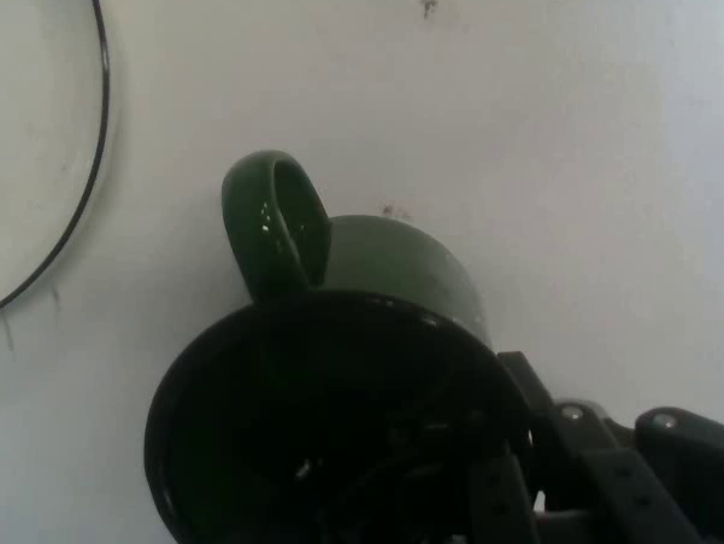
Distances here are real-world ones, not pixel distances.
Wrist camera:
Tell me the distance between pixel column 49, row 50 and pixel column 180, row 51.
roughly 4.5 cm
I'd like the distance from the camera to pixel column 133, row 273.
Pixel column 133, row 273 sits about 27.3 cm away.
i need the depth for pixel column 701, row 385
It's about 24.9 cm away.
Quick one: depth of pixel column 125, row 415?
Around 28.2 cm.
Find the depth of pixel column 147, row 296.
Depth: 27.4 cm.
